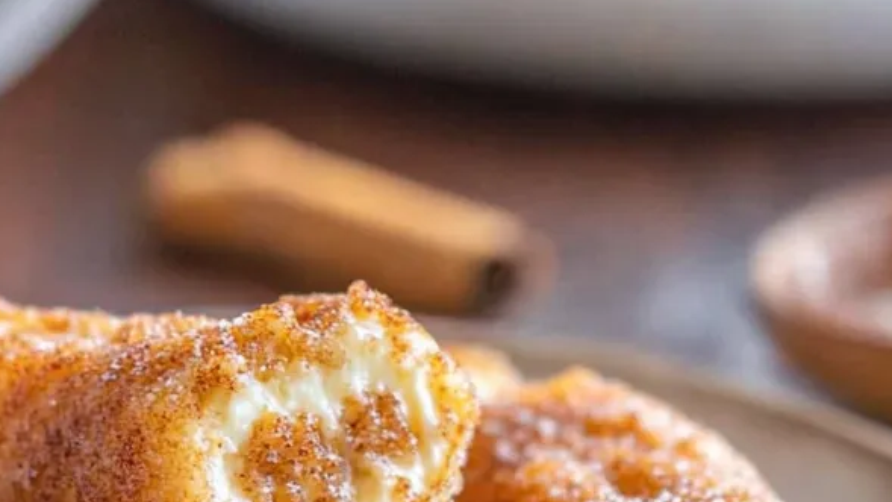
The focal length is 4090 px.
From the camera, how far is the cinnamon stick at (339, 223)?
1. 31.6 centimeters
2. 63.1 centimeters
2.
